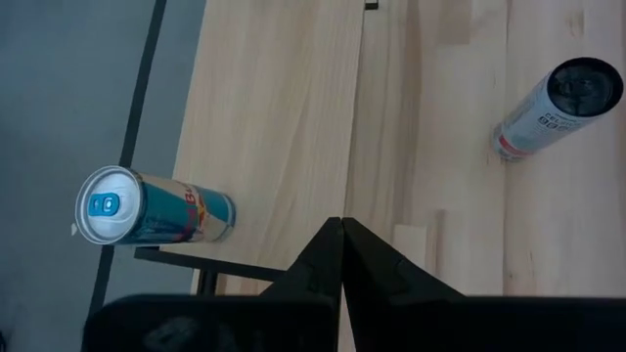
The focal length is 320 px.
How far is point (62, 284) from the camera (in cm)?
152.8
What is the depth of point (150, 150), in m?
1.560
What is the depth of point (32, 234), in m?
1.623
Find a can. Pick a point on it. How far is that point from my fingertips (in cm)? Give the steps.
Where the fingertips would meet: at (344, 234), depth ≈ 11.0 cm
Can: at (138, 208), depth ≈ 20.0 cm
Ahead = object depth - fingertip depth = 20.0 - 11.0 = 9.0 cm
Right of the fingertips ≈ -12.3 cm
Down from the fingertips ≈ 0.0 cm
Total distance = sqrt(ahead^2 + right^2 + down^2) = sqrt(9.0^2 + (-12.3)^2 + 0.0^2) = 15.2 cm
